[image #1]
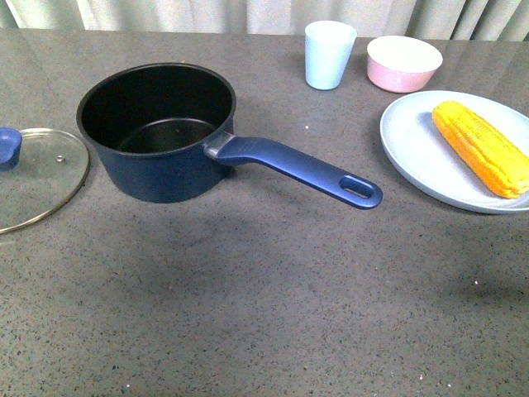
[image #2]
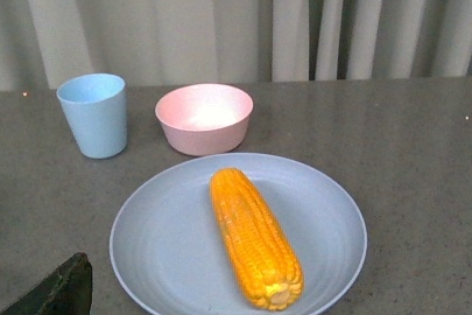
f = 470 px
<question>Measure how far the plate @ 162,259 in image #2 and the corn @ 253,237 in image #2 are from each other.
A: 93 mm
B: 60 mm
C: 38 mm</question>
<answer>A: 93 mm</answer>
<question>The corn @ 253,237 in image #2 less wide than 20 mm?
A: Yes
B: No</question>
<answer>B: No</answer>
